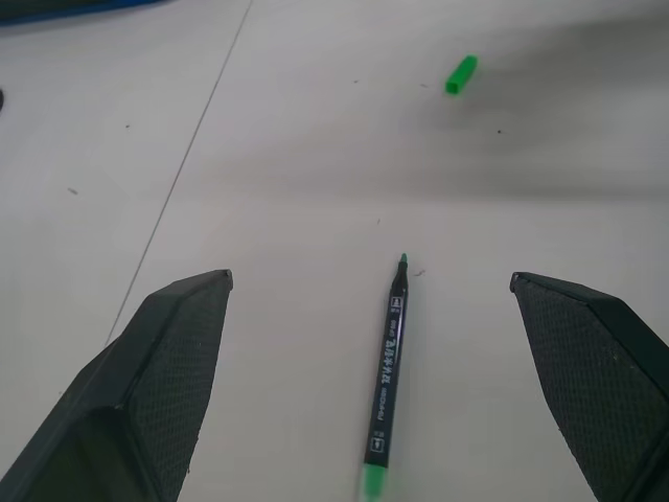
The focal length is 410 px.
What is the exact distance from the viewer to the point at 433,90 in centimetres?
28.6

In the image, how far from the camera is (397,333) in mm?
199

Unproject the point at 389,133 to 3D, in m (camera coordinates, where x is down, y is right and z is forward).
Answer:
(-0.080, 0.036, 0.275)

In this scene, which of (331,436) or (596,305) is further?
(331,436)

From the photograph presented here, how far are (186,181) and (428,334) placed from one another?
206 millimetres

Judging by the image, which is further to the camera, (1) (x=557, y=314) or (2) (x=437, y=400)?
(2) (x=437, y=400)

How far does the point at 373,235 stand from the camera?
0.24m

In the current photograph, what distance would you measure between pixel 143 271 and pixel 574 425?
0.26 meters

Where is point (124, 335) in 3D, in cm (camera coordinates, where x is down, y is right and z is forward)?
(1.4, -3.5, 6.8)

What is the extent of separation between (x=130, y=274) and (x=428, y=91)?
23.8 cm

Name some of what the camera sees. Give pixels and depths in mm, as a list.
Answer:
- marker (385,372): 190 mm

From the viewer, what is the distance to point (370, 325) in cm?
21.3

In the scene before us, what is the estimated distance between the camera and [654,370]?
0.06m

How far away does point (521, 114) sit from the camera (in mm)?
258

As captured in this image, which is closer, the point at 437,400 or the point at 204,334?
the point at 204,334

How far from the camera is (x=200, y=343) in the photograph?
3.23 inches

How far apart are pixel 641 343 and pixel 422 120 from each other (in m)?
0.23

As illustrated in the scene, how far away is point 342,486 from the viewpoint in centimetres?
17.9
